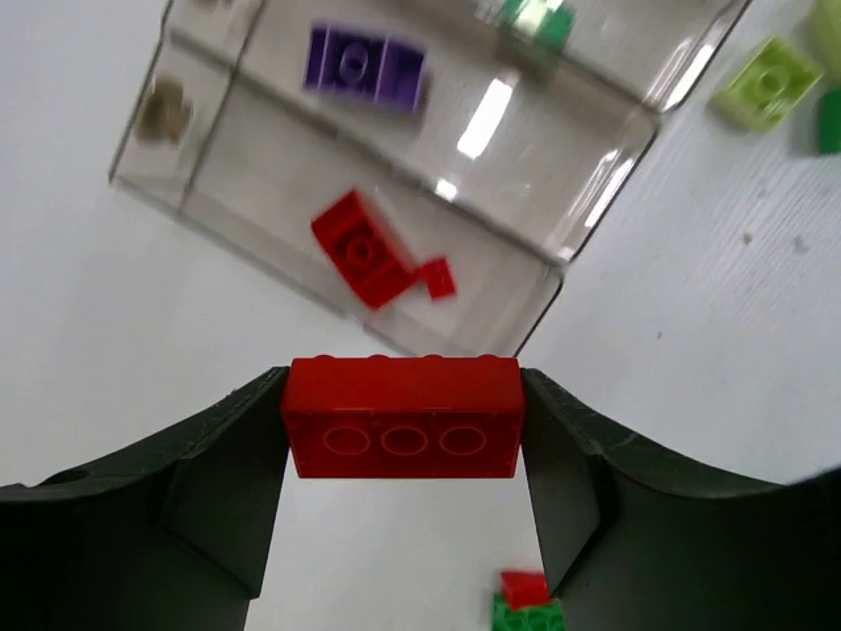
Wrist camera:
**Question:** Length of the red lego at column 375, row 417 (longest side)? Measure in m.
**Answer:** 0.06

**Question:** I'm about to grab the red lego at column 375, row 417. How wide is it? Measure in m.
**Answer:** 0.03

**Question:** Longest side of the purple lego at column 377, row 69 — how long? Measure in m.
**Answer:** 0.06

